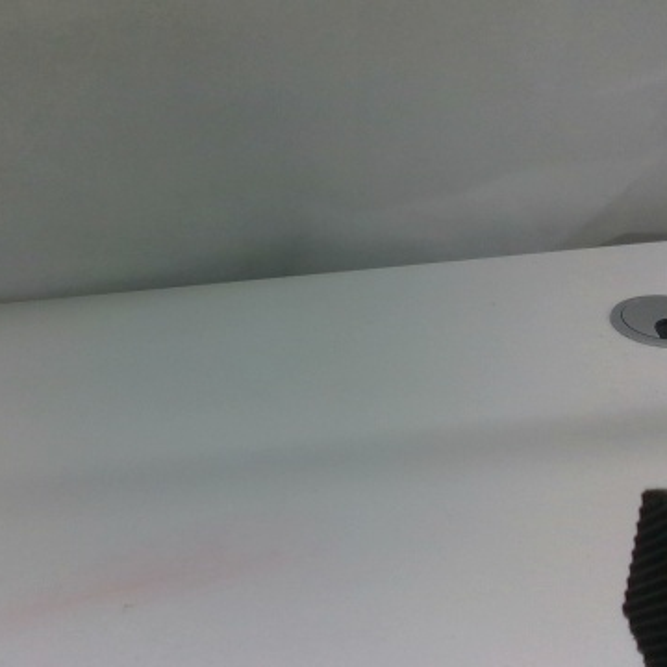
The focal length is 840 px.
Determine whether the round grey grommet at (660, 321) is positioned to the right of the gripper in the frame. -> Yep
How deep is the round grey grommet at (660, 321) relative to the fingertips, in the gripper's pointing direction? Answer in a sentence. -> The forward offset of the round grey grommet at (660, 321) from the gripper's fingertips along the gripper's axis is 13.8 in.
